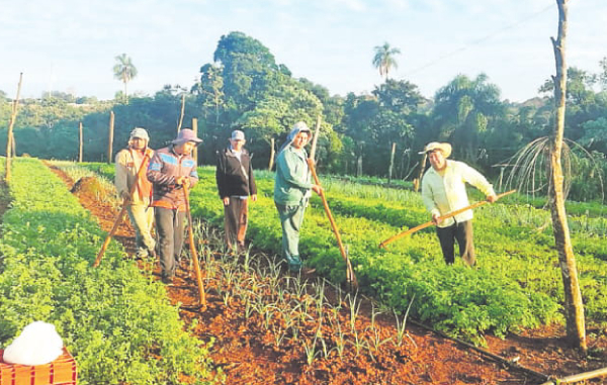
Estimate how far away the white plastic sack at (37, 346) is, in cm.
209.8
